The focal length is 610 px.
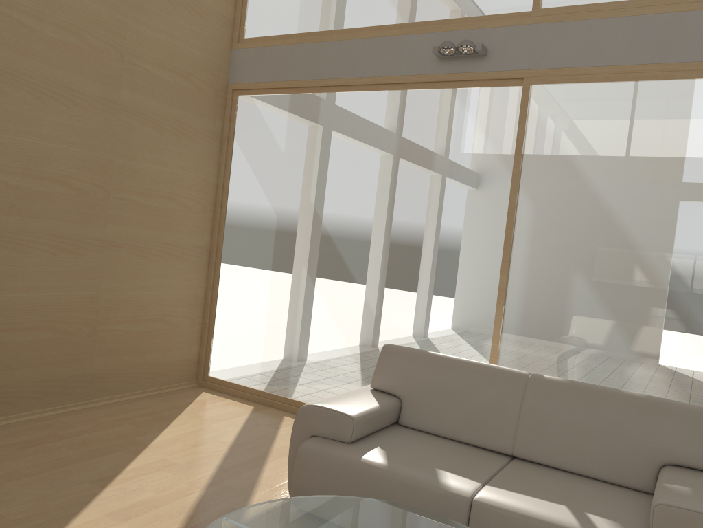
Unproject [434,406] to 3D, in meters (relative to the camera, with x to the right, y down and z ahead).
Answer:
(0.46, 0.78, 3.35)

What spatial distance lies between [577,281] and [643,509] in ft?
5.18

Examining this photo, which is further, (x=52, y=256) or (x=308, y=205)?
(x=308, y=205)

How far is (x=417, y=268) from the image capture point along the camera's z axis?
445cm

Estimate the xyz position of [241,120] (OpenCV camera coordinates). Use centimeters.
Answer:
(-96, -125, 533)

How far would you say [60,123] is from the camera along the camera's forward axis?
4079 millimetres

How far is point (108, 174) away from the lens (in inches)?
175

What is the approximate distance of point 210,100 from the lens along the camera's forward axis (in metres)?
5.23

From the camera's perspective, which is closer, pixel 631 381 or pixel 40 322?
pixel 631 381

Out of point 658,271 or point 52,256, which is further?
point 52,256

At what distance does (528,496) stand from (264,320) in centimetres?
298

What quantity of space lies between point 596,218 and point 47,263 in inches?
142

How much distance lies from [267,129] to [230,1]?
1190 millimetres

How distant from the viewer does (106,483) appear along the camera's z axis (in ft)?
10.7

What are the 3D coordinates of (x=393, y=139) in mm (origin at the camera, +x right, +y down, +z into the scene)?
(312, -932, 4580)

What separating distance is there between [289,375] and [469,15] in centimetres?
306

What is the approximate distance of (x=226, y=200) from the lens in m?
5.39

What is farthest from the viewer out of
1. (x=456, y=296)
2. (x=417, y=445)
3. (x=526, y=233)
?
(x=456, y=296)

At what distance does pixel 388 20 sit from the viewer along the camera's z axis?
15.2 ft

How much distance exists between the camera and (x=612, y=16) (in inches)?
150

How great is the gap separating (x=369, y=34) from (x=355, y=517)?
359cm

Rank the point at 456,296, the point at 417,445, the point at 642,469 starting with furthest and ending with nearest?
1. the point at 456,296
2. the point at 417,445
3. the point at 642,469

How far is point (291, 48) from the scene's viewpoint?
5.05m
